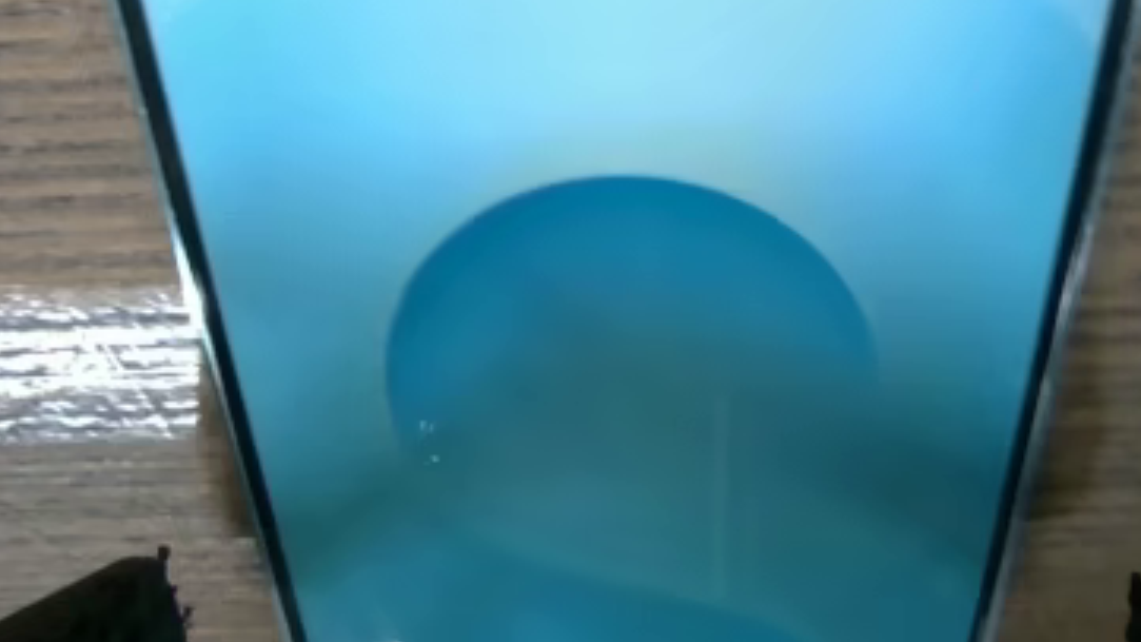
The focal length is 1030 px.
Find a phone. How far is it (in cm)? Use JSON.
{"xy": [630, 71], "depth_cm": 7.5}
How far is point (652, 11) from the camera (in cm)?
7.3
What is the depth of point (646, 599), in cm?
10.4
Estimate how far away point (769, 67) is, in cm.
7.5
